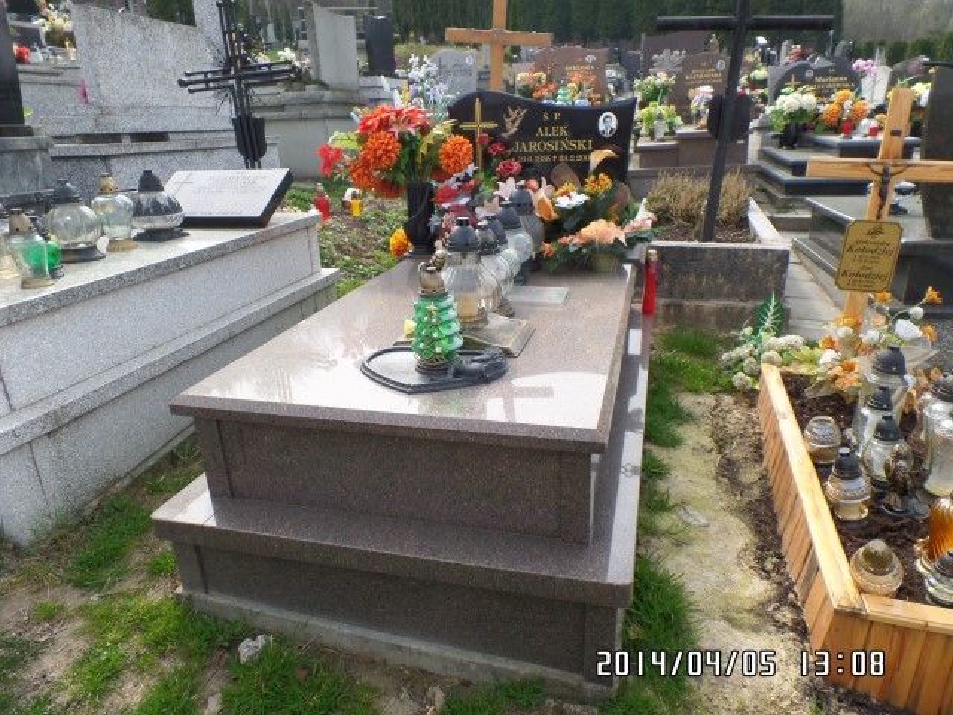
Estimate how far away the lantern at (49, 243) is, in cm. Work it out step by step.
Endpoints: (35, 214), (58, 278)
True size: about 24.8 cm
Size in the image = sqrt((58 - 35)^2 + (278 - 214)^2) = 68 px
Focal length: about 630 px
Distance = focal length * true size / size in the image = 630 * 24.8 / 68 = 229.8 cm
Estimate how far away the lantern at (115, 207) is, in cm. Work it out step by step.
Endpoints: (101, 174), (129, 250)
True size: about 31.6 cm
Size in the image = sqrt((129 - 101)^2 + (250 - 174)^2) = 81 px
Distance = focal length * true size / size in the image = 630 * 31.6 / 81 = 245.8 cm
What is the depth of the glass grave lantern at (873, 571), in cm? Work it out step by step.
Endpoints: (876, 539), (876, 595)
True size: about 14.3 cm
Size in the image = 595 - 539 = 56 px
Distance = focal length * true size / size in the image = 630 * 14.3 / 56 = 160.9 cm
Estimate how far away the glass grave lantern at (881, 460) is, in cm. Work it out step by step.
Endpoints: (891, 415), (876, 497)
True size: about 26.0 cm
Size in the image = sqrt((891 - 876)^2 + (497 - 415)^2) = 83 px
Distance = focal length * true size / size in the image = 630 * 26.0 / 83 = 197.3 cm
